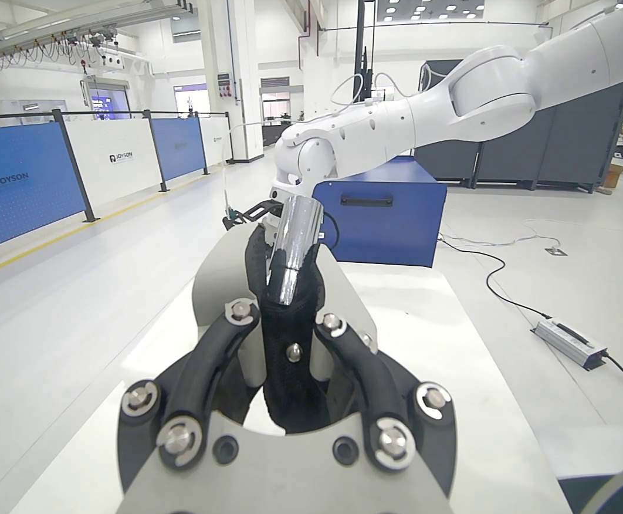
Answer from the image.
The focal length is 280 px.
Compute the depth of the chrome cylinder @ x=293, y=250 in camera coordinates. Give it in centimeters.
12.2
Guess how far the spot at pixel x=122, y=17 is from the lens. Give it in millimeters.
4594
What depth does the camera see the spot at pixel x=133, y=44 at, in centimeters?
584.7
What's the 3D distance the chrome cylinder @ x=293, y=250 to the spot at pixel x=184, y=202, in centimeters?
399.5
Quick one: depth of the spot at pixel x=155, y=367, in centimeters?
40.1
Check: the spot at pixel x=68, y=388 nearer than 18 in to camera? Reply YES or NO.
NO
